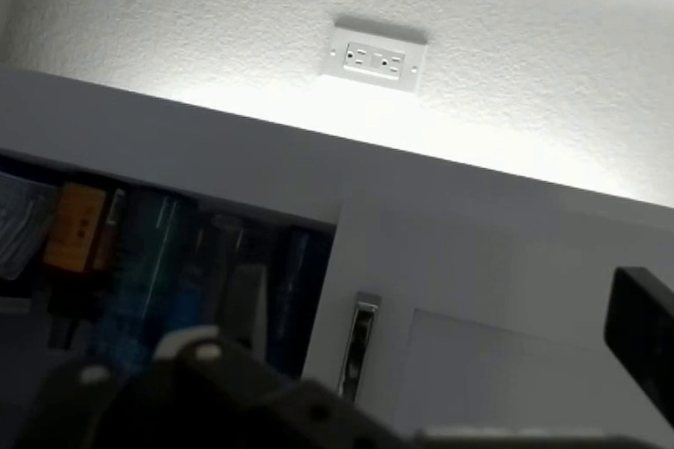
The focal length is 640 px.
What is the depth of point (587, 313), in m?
0.373
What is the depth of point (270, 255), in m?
0.489
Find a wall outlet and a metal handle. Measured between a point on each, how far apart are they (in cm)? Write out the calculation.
Wall outlet: pixel (377, 60), depth ≈ 75.8 cm
Metal handle: pixel (366, 307), depth ≈ 35.6 cm
Difference in the image plane ≈ 24.3 cm
Depth difference = 75.8 − 35.6 = 40.2 cm
Straight-line distance = √(difference in the image plane² + depth difference²) = √(24.3² + 40.2²) = 47.0 cm
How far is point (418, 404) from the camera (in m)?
0.371
